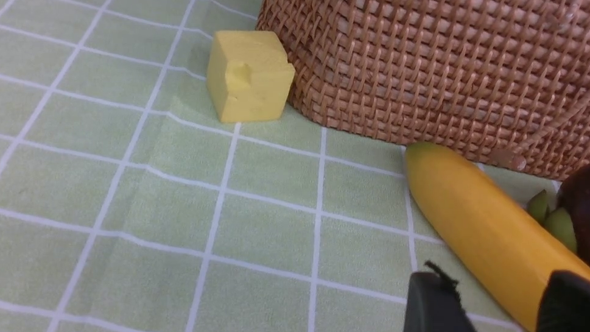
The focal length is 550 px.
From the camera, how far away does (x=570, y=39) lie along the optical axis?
25.9 cm

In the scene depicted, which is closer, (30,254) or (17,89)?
(30,254)

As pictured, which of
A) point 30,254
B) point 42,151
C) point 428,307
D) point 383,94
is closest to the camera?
point 428,307

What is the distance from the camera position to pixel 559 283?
0.363ft

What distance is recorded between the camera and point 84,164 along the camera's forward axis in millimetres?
243

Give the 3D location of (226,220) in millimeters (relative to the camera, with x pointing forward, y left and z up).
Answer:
(243, 31, -24)

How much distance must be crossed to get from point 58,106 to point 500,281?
0.716 feet

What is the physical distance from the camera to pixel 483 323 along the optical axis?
0.802 feet

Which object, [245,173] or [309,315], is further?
[245,173]

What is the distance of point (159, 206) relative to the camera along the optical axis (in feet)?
0.781

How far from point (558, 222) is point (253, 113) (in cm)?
15.5

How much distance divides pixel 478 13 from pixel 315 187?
11.0cm

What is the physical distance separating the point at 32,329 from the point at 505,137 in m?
0.246

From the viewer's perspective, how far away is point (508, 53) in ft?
0.878

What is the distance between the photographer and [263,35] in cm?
28.5

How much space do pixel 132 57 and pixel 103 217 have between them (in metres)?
0.111

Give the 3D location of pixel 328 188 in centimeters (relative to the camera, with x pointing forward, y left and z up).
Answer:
(27.5, -1.7, -1.1)

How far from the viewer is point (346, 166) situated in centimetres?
29.0

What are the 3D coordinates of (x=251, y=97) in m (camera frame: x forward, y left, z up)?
(0.279, 0.022, 0.035)

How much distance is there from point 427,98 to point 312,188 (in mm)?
77

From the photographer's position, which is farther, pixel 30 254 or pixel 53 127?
pixel 53 127

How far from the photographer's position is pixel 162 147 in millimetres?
262

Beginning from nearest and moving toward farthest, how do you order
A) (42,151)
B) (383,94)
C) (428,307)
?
1. (428,307)
2. (42,151)
3. (383,94)
